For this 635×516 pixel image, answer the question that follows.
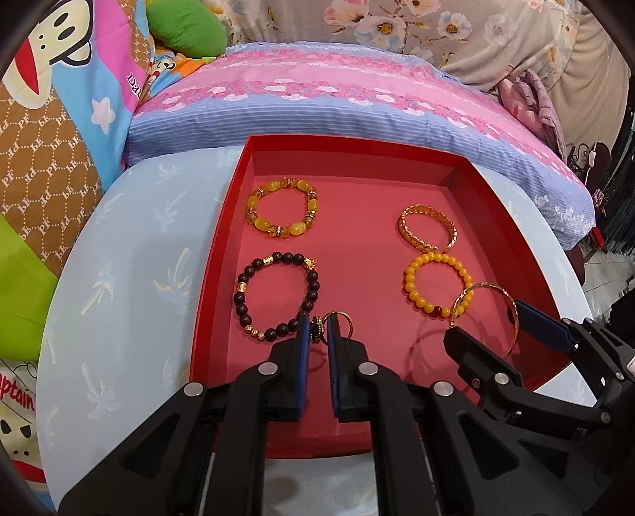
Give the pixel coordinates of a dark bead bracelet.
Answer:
[278,299]

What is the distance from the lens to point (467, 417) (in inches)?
1.90

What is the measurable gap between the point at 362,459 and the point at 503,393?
9.3cm

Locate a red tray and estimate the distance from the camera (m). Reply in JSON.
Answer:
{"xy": [222, 254], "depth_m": 0.143}

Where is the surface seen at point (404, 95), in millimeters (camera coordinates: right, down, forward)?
(178, -336, 399)

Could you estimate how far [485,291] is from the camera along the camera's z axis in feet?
0.590

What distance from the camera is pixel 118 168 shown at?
26.1 cm

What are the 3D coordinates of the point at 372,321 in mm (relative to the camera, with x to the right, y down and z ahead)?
(37, 43, 161)

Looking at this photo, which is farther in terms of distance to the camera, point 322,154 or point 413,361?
point 322,154

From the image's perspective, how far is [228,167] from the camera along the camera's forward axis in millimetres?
254

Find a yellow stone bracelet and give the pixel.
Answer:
(283, 213)

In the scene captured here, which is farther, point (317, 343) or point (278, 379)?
point (317, 343)

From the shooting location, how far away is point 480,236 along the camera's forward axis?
21.3 cm

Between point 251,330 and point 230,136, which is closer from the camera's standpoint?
point 251,330

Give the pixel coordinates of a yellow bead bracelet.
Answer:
(437, 283)

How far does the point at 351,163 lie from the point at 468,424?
0.239m

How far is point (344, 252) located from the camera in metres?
0.193

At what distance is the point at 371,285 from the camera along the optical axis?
0.581 feet

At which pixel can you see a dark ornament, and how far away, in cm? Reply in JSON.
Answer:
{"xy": [318, 330], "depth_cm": 14.2}

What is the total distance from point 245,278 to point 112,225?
18.2 centimetres

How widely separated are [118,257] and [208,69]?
1.900 ft

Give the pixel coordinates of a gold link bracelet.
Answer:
(428,227)

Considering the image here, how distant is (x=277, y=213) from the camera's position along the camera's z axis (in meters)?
0.211
